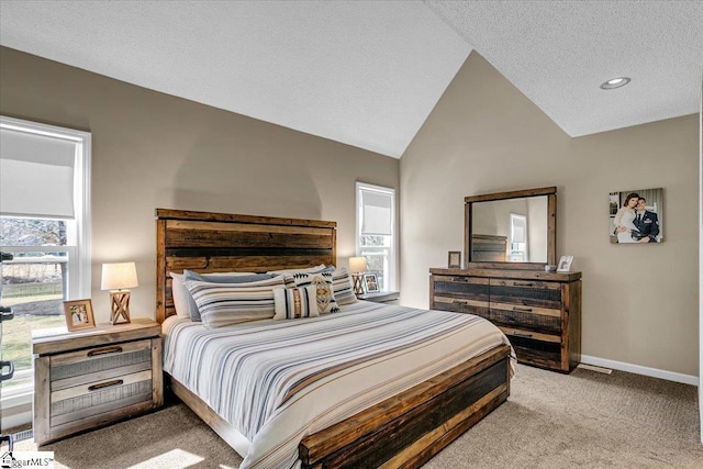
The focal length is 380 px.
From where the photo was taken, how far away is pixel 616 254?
379 cm

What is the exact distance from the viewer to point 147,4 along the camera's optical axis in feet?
8.89

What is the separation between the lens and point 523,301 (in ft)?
12.7

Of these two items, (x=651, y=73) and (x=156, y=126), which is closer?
(x=651, y=73)

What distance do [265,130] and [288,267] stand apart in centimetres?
150

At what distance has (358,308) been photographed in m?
3.57

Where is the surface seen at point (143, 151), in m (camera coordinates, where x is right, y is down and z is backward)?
(-1.78, -0.71, -3.26)

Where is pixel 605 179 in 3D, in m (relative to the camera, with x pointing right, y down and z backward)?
(2.57, -0.55, -3.86)

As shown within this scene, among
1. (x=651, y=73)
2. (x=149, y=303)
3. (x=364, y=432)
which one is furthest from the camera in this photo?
(x=149, y=303)

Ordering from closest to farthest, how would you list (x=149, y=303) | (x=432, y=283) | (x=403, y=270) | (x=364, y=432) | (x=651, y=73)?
1. (x=364, y=432)
2. (x=651, y=73)
3. (x=149, y=303)
4. (x=432, y=283)
5. (x=403, y=270)

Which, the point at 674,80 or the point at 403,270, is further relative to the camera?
the point at 403,270

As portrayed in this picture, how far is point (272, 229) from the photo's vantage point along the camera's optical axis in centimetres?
406

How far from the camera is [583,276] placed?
3.99 metres

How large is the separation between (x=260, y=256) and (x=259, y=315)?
1.06 metres

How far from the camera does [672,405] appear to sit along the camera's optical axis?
2924 mm

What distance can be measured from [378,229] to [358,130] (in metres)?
1.38

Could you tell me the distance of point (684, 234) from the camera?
343 cm

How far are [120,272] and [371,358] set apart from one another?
6.74 ft

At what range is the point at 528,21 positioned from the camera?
2018mm

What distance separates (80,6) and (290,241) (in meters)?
2.56

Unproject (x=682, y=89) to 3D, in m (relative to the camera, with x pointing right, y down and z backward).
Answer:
(2.48, -1.09, -2.87)

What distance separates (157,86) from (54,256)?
1613 millimetres

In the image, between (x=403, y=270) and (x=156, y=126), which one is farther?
(x=403, y=270)
